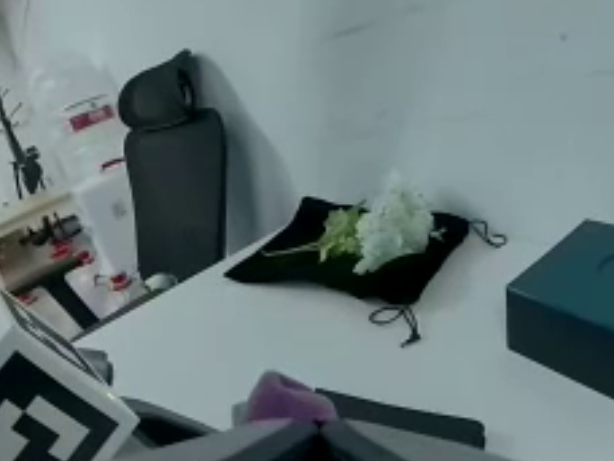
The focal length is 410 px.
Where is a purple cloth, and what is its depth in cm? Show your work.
Location: (276, 397)
Endpoints: (249, 397), (324, 397)
Size in the image = 324 - 249 = 75 px
True size ≈ 4.8 cm
Depth = focal length * true size / size in the image = 410 * 4.8 / 75 = 26.2 cm
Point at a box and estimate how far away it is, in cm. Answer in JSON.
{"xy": [599, 316], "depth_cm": 26.2}
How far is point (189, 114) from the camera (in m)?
0.92
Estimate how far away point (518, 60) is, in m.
0.42
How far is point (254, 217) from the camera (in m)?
1.05
